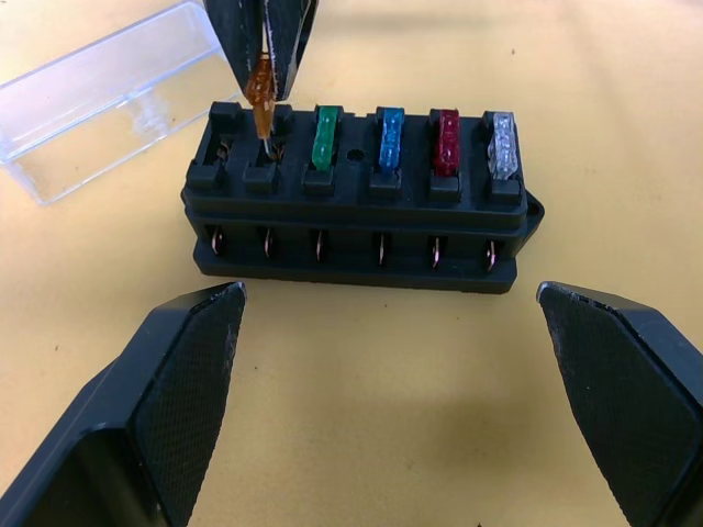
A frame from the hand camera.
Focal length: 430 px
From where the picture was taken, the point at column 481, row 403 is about 0.11 meters away.
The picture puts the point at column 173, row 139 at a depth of 0.16 meters.
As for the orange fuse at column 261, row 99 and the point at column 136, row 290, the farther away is the point at column 136, row 290.
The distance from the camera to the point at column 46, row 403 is 0.11 meters.
